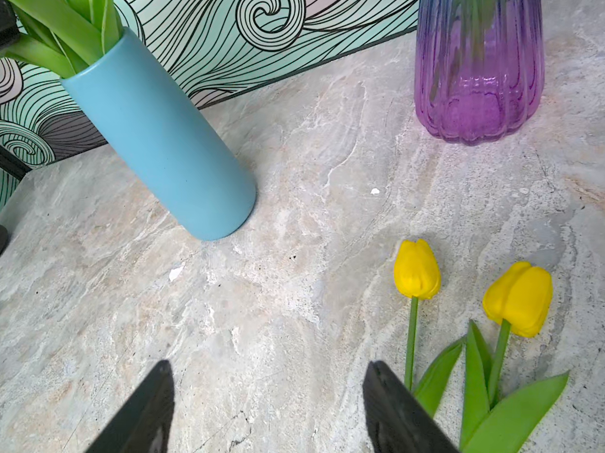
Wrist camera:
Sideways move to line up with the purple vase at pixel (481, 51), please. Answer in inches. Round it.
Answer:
Laterally, the purple vase at pixel (481, 51) lies away from the gripper tips by 7 in right.
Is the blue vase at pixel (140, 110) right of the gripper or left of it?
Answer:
Horizontally, the blue vase at pixel (140, 110) is offset from the gripper to the left.
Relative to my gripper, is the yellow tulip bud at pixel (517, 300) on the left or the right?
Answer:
To line up with the yellow tulip bud at pixel (517, 300), the gripper must shift right.
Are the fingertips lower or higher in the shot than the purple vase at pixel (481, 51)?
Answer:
In the shot, the fingertips appear lower than the purple vase at pixel (481, 51).
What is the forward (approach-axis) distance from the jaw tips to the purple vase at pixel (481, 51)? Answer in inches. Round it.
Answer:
The purple vase at pixel (481, 51) lies ahead of the gripper tips, along the gripper axis, by 9 in.
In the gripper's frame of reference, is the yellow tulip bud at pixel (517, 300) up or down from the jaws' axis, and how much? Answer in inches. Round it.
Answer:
The gripper's vertical error to the yellow tulip bud at pixel (517, 300), expressed in its own frame, is 3 in down.
